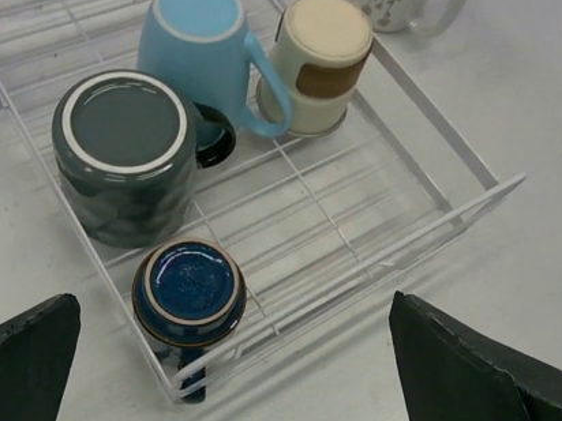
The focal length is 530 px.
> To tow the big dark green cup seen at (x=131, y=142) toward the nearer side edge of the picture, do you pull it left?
yes
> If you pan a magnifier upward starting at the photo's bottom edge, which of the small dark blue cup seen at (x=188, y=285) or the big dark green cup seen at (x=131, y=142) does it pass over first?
the small dark blue cup
